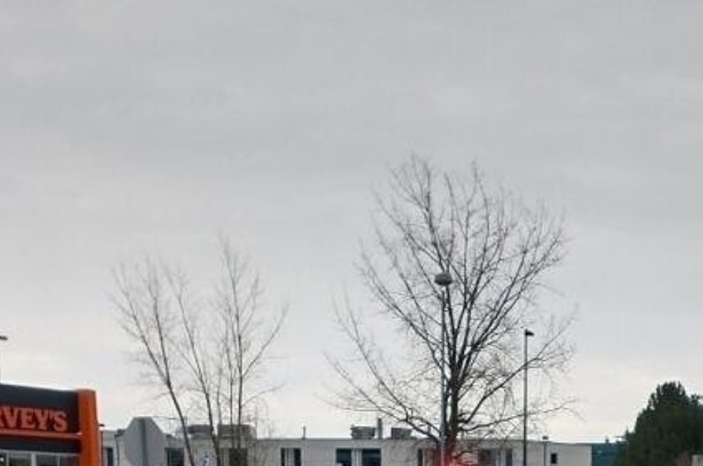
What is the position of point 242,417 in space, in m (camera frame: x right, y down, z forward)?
(-3.10, 5.27, 39.98)

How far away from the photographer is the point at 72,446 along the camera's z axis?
4978cm

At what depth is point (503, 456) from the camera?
49.0 m

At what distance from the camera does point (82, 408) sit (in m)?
50.2

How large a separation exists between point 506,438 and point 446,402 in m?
4.78

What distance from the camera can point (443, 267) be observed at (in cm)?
3141

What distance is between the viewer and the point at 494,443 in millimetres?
37000

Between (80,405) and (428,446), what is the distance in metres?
19.1

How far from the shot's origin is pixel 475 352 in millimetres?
30769

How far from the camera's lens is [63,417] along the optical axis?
49.4 m

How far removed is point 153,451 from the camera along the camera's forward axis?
56.3ft

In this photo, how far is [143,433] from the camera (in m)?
17.2

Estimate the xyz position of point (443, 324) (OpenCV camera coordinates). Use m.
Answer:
(1.99, 1.98, 30.15)

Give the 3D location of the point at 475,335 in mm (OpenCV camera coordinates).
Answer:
(2761, 2300, 31063)
